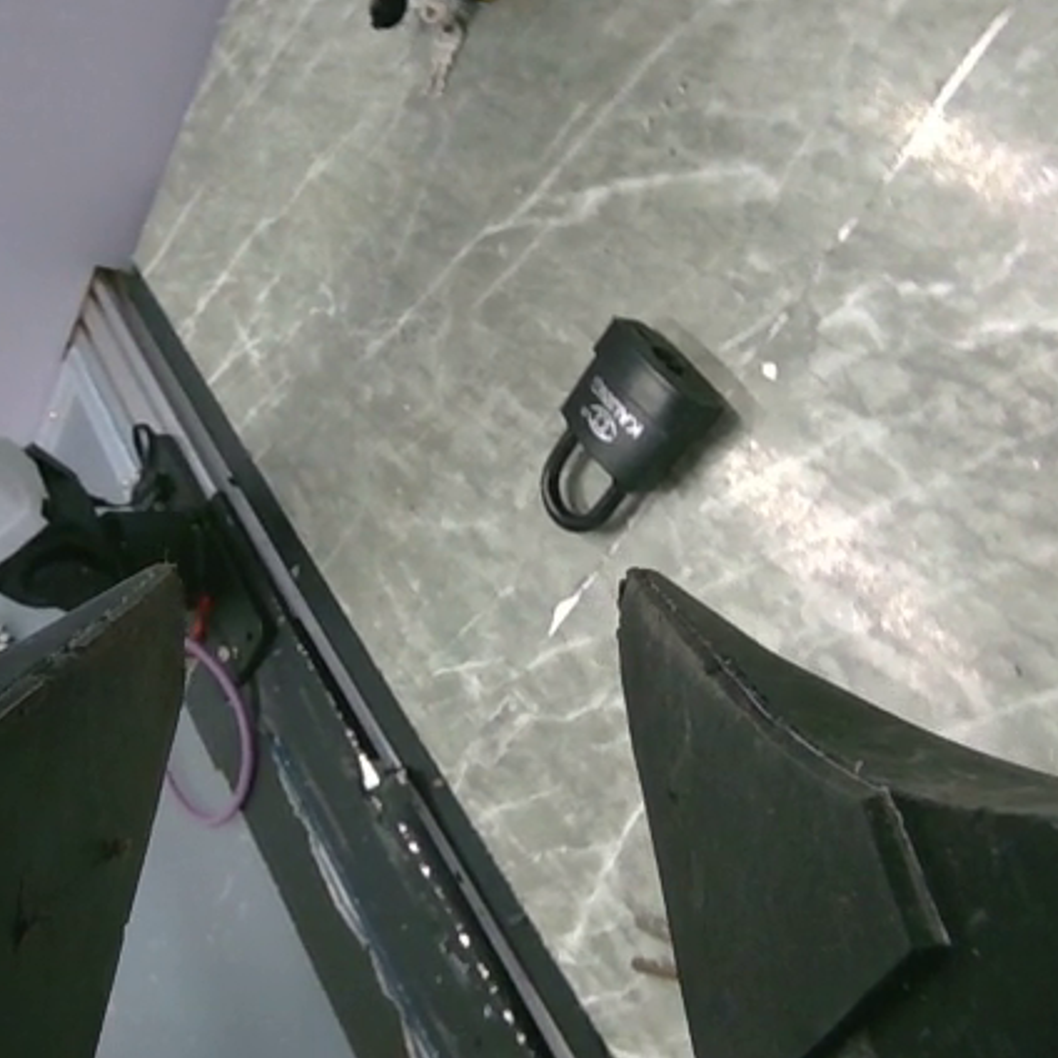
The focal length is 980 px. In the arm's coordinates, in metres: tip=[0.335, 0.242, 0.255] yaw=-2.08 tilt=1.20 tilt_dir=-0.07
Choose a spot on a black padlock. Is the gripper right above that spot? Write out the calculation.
Black padlock: pixel (645, 407)
Spot straight below the gripper: (991, 588)
Gap right in the picture ~ -0.109 m
Gap up in the picture ~ 0.068 m
Picture right, in the arm's axes = (cos(yaw), sin(yaw)) = (cos(-2.08), sin(-2.08)) = (-0.487, -0.873)
Picture up, in the arm's axes = (-sin(yaw), cos(yaw)) = (0.873, -0.487)
Move = gap right * picture right + gap up * picture up = -0.109 * (-0.487, -0.873) + 0.068 * (0.873, -0.487) = (0.112, 0.062) m
New position = tip + move = (0.335, 0.242) + (0.112, 0.062) = (0.447, 0.304) m
Distance to move = sqrt(0.112**2 + 0.062**2) = 0.128 m
Lined up (within 0.02 m)? 0.128 >= 0.02, so no
